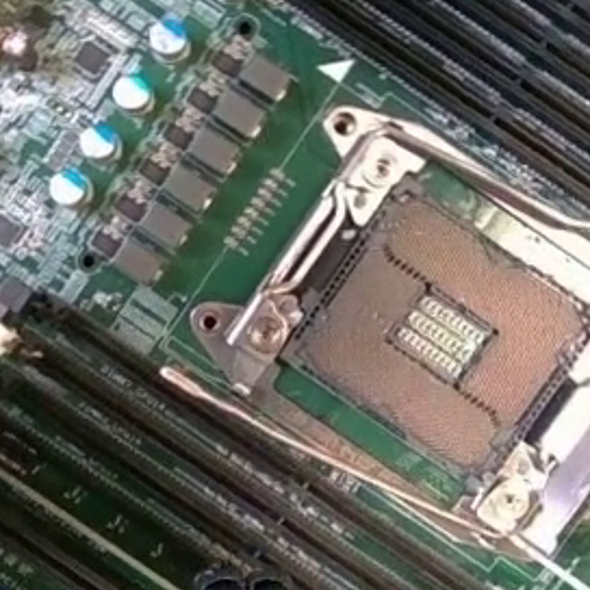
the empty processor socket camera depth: 20 cm.
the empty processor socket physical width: 6 cm.
